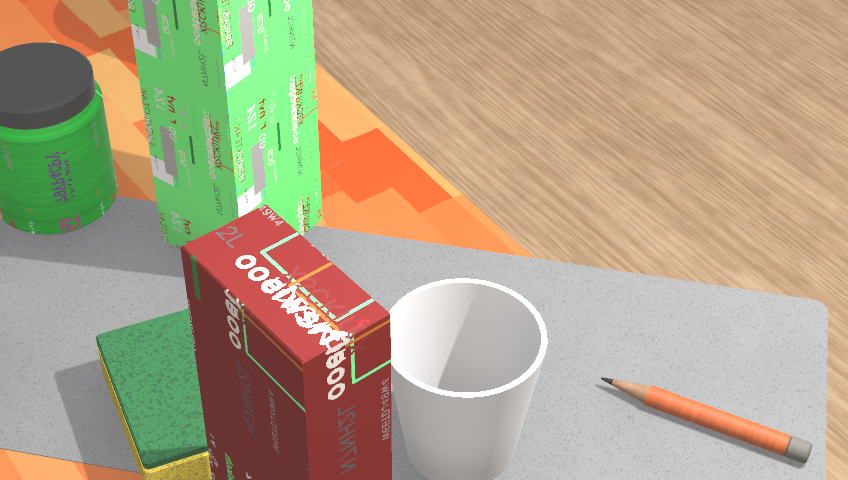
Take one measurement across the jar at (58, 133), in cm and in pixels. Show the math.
Real size ≈ 11.2 cm
Edges: (58, 44), (58, 233)
Size in pixels = 233 - 44 = 189 px
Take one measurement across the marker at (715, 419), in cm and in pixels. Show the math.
Real size ≈ 11.5 cm
Edges: (601, 378), (809, 453)
Size in pixels = sqrt((809 - 601)^2 + (453 - 378)^2) = 221 px
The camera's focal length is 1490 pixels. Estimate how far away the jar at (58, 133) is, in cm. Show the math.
Depth = focal length * real size / size in pixels = 1490 * 11.2 / 189 = 88.3 cm
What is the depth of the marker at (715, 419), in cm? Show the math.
Depth = focal length * real size / size in pixels = 1490 * 11.5 / 221 = 77.5 cm
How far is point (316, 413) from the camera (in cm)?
59.6
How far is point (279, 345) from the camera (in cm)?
58.2
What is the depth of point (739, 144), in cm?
218.1
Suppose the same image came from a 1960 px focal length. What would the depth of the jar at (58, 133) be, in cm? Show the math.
Depth = focal length * real size / size in pixels = 1960 * 11.2 / 189 = 116.1 cm
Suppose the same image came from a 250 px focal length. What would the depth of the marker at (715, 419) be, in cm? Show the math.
Depth = focal length * real size / size in pixels = 250 * 11.5 / 221 = 13.0 cm
